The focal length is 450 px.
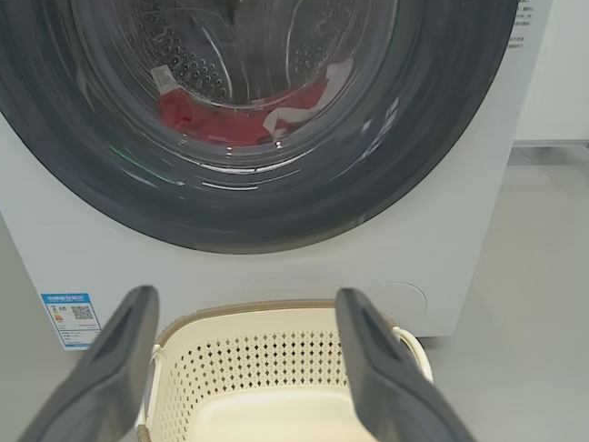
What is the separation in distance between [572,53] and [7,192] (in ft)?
3.694

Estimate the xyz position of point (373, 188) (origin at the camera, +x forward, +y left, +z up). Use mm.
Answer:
(451, -78, 31)

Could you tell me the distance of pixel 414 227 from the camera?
0.531m

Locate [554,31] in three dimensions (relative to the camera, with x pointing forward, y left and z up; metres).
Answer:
(0.997, -0.546, 0.398)

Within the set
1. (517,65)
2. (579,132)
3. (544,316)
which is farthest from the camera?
(579,132)

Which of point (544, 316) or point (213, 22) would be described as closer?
point (213, 22)

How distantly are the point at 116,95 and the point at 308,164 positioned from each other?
205 mm

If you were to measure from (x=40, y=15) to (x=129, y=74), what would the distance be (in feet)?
0.326

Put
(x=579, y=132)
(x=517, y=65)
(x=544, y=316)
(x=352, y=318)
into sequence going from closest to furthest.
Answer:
(x=352, y=318) < (x=517, y=65) < (x=544, y=316) < (x=579, y=132)

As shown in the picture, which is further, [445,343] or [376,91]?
[445,343]

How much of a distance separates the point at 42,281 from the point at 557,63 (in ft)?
3.651

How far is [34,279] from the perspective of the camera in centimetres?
52.7

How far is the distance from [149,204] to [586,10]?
3.301 ft

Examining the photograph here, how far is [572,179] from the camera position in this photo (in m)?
1.147

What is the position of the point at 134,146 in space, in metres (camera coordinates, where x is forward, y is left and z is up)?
(0.439, 0.159, 0.074)

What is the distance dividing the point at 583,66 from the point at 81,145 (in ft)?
3.552

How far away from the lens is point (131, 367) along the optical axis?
0.080 m

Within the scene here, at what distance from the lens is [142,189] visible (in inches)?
17.43

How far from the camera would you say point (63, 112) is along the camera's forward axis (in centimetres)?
41.0

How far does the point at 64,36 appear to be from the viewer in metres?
0.402

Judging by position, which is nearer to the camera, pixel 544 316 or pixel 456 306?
pixel 456 306

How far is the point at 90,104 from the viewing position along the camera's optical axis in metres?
0.423

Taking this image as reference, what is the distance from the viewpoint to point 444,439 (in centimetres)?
6.2
